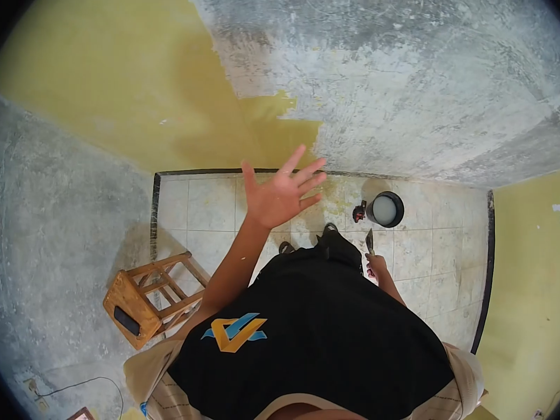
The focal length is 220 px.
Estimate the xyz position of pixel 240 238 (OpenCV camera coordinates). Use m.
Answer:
(-0.083, 0.060, 0.442)

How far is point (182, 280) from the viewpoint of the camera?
146.9 centimetres

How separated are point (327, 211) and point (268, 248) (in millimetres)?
489

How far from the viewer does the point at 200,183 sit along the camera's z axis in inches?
61.46

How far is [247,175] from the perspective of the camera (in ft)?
1.250

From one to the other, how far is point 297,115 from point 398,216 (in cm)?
98.4

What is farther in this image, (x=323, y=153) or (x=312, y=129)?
(x=323, y=153)

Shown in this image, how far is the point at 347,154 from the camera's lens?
1.089 m

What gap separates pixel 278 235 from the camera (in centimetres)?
148.7

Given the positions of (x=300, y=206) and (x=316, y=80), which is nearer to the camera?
(x=300, y=206)

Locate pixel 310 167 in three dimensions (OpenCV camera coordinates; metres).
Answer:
(0.056, -0.080, 0.391)

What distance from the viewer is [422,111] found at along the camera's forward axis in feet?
1.891

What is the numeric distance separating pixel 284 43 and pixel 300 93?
223 millimetres

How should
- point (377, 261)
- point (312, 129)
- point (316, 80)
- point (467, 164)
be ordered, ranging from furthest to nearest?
point (467, 164)
point (312, 129)
point (377, 261)
point (316, 80)

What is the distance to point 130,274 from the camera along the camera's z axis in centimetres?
81.8

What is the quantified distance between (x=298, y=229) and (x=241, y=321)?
1.242 m

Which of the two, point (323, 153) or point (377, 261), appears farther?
point (323, 153)

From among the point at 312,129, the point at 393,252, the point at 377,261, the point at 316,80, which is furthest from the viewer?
the point at 393,252

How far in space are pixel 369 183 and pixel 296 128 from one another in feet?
2.903

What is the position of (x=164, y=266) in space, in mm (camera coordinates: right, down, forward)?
(-734, 351, 1183)

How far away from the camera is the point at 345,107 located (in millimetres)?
647

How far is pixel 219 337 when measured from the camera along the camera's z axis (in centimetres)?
21.4

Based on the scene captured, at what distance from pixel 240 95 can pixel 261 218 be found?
441 mm
